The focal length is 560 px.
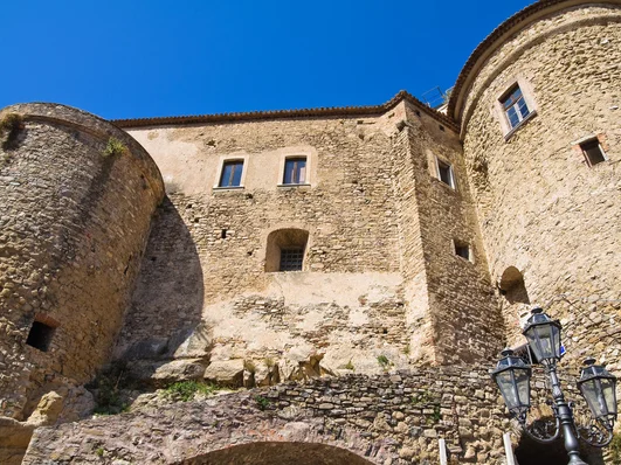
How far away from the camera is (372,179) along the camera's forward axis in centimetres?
1500

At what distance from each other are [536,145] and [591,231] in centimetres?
284

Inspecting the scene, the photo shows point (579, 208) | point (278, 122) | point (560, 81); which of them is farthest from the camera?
point (278, 122)

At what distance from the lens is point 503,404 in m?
7.95

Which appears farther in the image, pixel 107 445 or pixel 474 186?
pixel 474 186

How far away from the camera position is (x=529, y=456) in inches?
332

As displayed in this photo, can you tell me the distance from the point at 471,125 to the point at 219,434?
446 inches

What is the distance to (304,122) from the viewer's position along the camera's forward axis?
662 inches

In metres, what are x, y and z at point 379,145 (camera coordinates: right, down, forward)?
(1.97, -2.49, 15.86)

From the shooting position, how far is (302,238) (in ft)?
46.1

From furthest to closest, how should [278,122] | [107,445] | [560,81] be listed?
1. [278,122]
2. [560,81]
3. [107,445]

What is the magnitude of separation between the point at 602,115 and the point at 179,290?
395 inches

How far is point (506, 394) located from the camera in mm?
5720

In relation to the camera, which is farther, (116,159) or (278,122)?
(278,122)

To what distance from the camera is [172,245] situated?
1395cm

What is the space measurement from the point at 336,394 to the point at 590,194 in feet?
21.7

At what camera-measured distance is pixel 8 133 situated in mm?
12035

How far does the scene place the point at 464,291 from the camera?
1211cm

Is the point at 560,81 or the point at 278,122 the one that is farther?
the point at 278,122

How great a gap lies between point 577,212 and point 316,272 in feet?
18.5

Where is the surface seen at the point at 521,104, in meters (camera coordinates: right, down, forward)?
(5.15, -3.14, 13.57)

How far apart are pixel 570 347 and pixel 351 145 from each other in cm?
840

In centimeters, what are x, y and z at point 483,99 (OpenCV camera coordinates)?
(461, -353, 1476)
